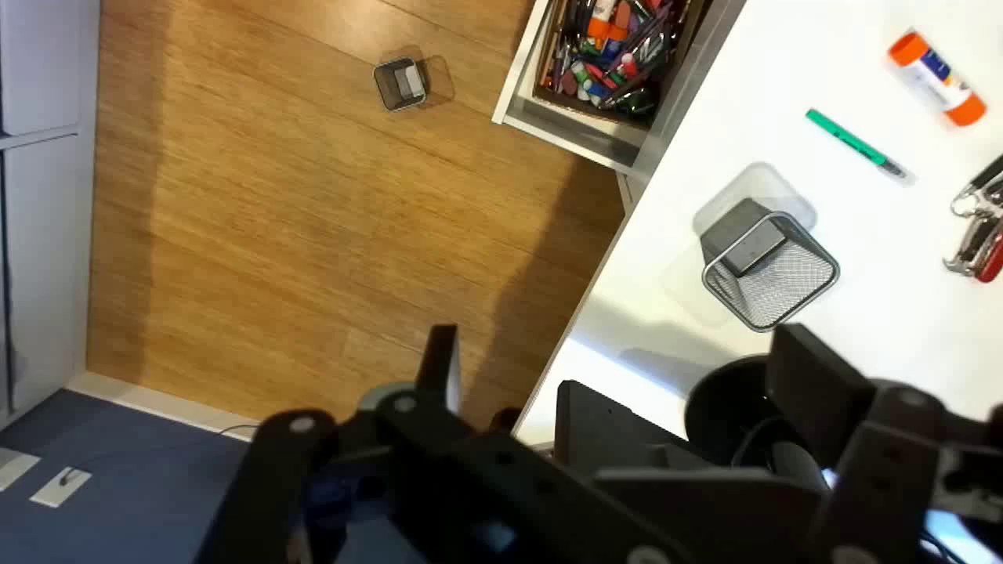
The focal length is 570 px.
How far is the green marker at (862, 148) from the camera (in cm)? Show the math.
Actual span ≈ 13.0 cm
Edge pixels: (808, 112), (910, 180)
Apparent span = sqrt((910 - 808)^2 + (180 - 112)^2) = 123 px
Depth = focal length * actual span / apparent span = 570 * 13.0 / 123 = 60.2 cm
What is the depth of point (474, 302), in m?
1.589
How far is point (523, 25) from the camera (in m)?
1.281
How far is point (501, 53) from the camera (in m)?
1.308
